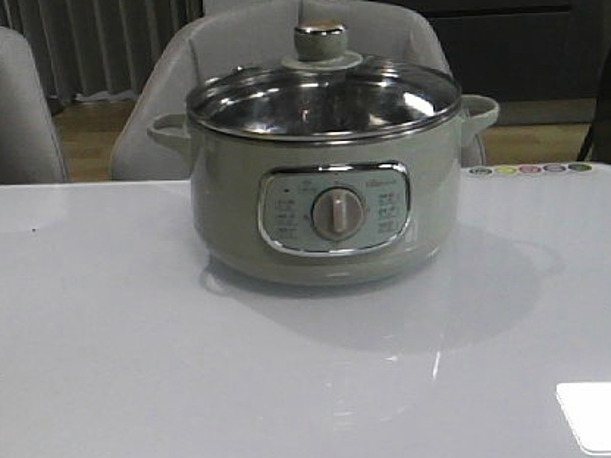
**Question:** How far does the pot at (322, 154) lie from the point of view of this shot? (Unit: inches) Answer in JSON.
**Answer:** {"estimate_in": 21.1}

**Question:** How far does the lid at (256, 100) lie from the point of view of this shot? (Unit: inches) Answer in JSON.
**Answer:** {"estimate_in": 25.5}

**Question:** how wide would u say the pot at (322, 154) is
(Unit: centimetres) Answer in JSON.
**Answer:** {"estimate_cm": 25.1}

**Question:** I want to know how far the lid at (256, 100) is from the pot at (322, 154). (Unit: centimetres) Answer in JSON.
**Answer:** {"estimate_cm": 14.5}

